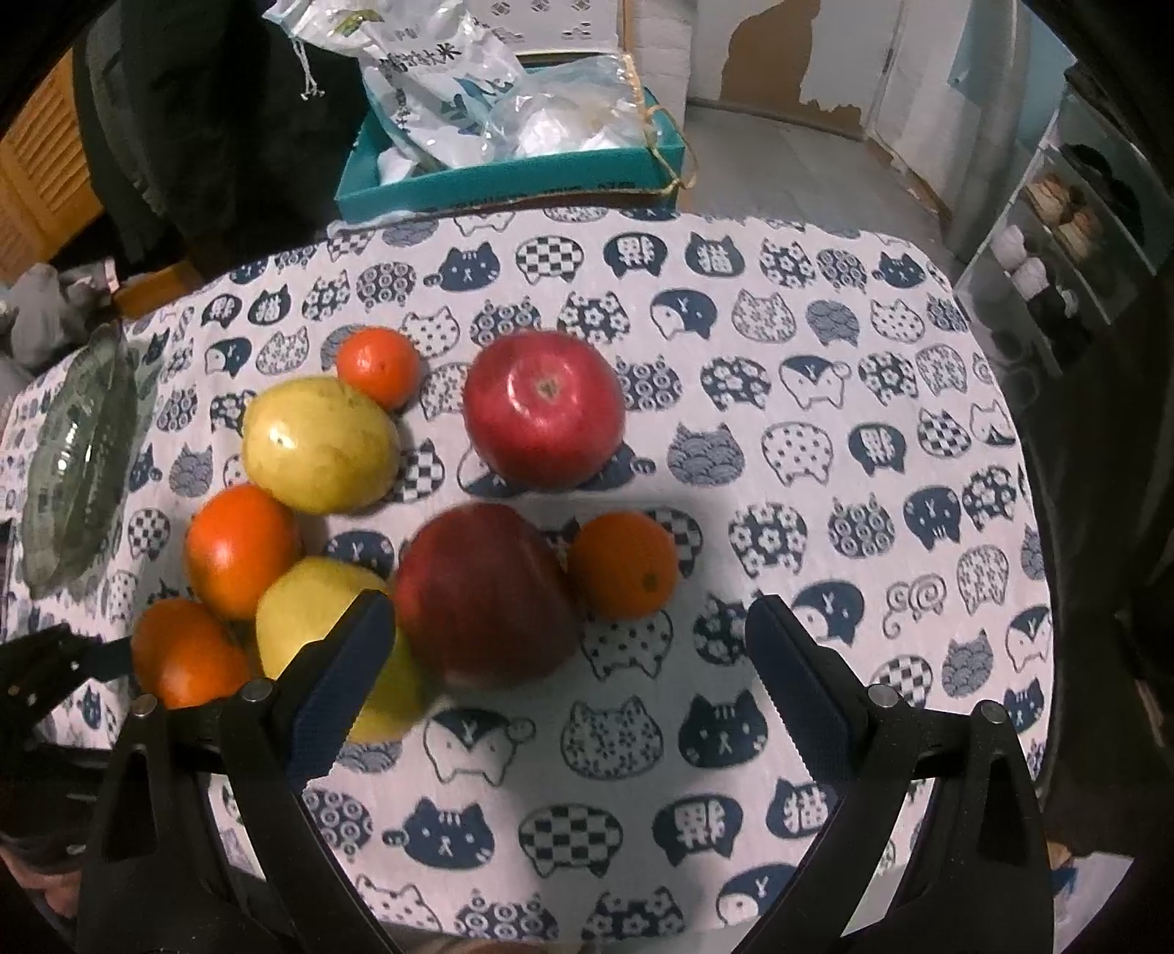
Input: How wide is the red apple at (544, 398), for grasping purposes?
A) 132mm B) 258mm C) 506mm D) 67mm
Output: D) 67mm
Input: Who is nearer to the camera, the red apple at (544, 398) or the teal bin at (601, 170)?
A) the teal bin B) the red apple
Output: B) the red apple
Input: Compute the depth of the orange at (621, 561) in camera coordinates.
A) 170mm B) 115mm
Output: A) 170mm
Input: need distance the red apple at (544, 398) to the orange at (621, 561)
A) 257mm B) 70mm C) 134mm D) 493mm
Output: B) 70mm
